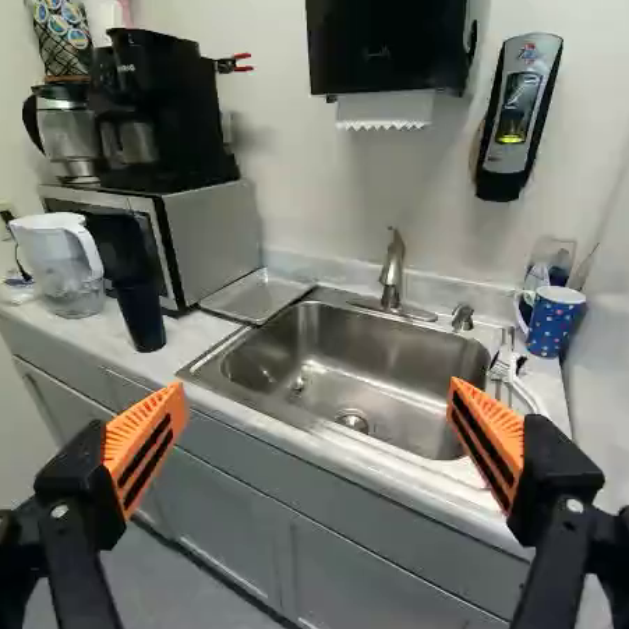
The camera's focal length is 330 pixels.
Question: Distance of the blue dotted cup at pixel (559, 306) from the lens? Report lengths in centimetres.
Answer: 66.5 centimetres

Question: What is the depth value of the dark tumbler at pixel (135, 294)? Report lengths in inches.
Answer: 26.7 inches

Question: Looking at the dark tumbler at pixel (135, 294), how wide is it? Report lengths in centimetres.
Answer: 7.6 centimetres

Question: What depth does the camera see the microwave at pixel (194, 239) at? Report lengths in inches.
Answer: 34.1 inches

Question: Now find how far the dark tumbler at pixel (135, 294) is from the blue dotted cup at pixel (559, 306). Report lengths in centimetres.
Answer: 85.7 centimetres

